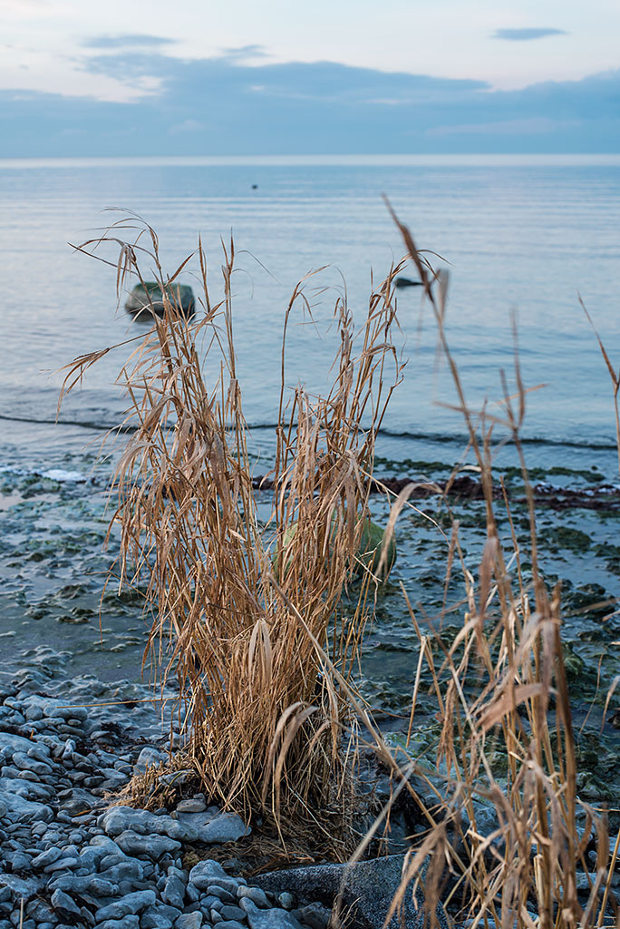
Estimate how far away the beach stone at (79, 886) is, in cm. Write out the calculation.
Opposite edges: (53, 881), (118, 890)
Actual size ~ 17.9 cm
Size in pixels = sqrt((118 - 53)**2 + (890 - 881)**2) = 66 px
Focal length ~ 830 px
Depth = focal length * actual size / size in pixels = 830 * 17.9 / 66 = 225.1 cm
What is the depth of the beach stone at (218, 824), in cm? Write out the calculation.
Opposite edges: (182, 828), (250, 828)
Actual size ~ 21.8 cm
Size in pixels = 250 - 182 = 68 px
Depth = focal length * actual size / size in pixels = 830 * 21.8 / 68 = 266.1 cm
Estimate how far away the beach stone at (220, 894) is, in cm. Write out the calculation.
Opposite edges: (207, 886), (233, 900)
Actual size ~ 8.3 cm
Size in pixels = sqrt((233 - 207)**2 + (900 - 886)**2) = 30 px
Depth = focal length * actual size / size in pixels = 830 * 8.3 / 30 = 229.6 cm
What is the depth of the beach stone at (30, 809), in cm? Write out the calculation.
Opposite edges: (0, 799), (52, 817)
Actual size ~ 17.7 cm
Size in pixels = sqrt((52 - 0)**2 + (817 - 799)**2) = 55 px
Depth = focal length * actual size / size in pixels = 830 * 17.7 / 55 = 267.1 cm
